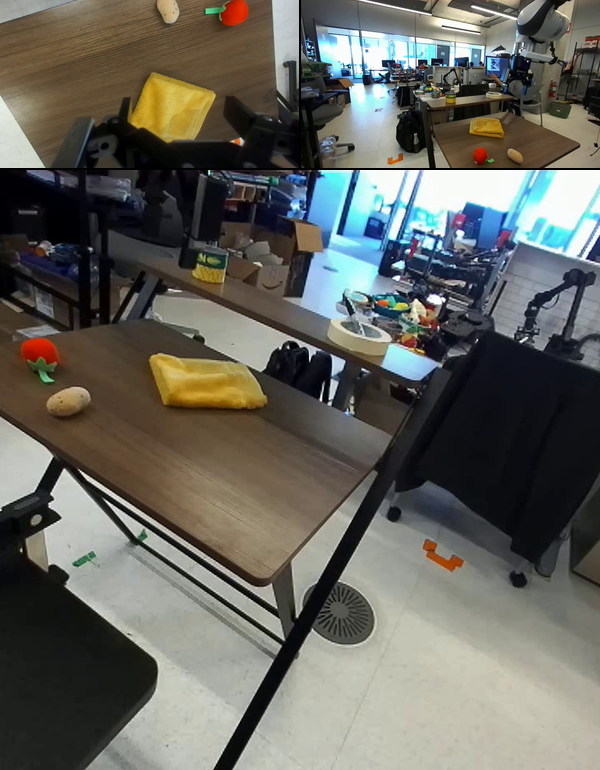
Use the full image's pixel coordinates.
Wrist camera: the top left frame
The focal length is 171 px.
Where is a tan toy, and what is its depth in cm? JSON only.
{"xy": [169, 11], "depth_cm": 32.8}
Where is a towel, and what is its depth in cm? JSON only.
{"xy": [173, 107], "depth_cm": 41.3}
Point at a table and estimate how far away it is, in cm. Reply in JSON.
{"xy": [93, 70], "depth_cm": 37.5}
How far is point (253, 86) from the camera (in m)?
0.44
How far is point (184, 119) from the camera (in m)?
0.43
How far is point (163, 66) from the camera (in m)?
0.39
